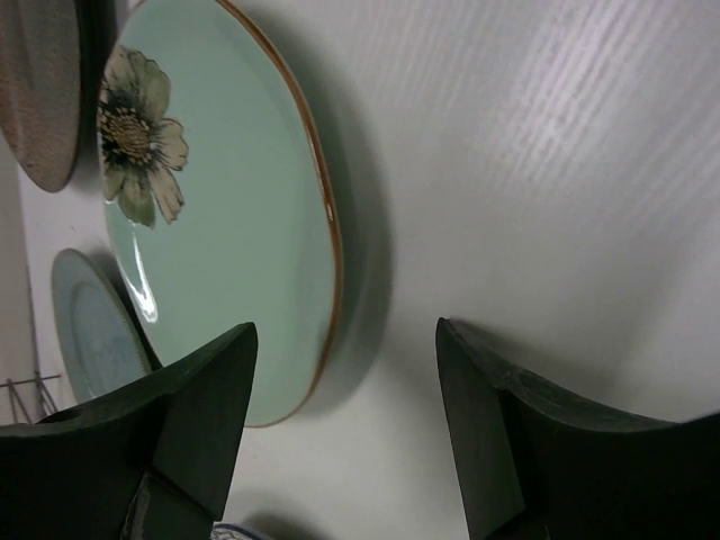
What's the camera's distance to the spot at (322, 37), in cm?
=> 15.7cm
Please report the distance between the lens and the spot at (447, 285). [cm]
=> 14.7cm
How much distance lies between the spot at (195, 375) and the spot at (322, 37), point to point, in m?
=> 0.124m
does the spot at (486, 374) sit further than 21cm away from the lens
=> no
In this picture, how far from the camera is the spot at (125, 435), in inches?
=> 2.7in
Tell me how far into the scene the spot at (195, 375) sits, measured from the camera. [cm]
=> 9.6cm
